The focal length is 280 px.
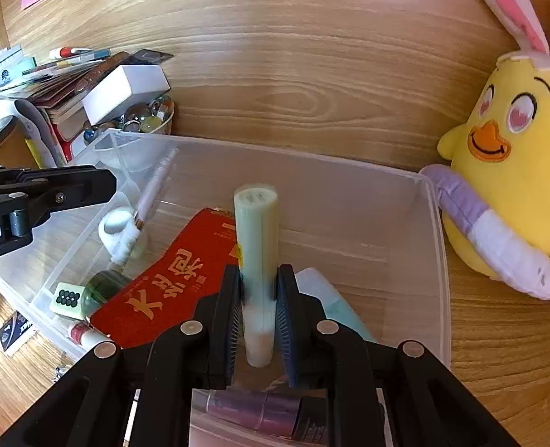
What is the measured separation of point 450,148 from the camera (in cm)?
22.5

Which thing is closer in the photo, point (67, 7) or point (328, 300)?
point (328, 300)

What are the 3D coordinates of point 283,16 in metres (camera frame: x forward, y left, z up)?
(0.204, -0.011, 0.187)

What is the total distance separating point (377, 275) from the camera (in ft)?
0.648

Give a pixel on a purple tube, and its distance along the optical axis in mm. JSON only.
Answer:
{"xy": [260, 409], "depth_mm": 114}

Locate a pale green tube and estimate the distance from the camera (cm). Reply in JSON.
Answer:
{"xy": [255, 231], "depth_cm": 10.0}

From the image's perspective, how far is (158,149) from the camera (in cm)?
20.0

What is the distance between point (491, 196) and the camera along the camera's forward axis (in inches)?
5.36

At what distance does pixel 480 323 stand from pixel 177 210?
27.4 cm

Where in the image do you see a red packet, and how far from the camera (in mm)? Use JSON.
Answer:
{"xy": [168, 280], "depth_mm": 150}

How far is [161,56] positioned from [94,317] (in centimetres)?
25.9

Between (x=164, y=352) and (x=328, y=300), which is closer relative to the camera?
(x=164, y=352)

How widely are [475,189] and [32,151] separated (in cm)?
42.0

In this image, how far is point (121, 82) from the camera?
213 mm

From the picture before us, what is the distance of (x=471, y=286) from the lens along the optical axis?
184 millimetres

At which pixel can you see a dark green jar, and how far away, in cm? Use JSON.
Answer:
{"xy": [106, 285], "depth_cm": 14.4}

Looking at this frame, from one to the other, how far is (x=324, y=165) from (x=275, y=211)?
0.282ft

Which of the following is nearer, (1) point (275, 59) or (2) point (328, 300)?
(2) point (328, 300)

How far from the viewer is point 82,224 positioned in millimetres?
197

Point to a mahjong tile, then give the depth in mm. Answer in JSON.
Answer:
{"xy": [65, 300], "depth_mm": 156}

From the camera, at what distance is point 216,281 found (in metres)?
0.156

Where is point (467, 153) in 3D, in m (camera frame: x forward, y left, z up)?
(0.164, -0.141, 0.048)
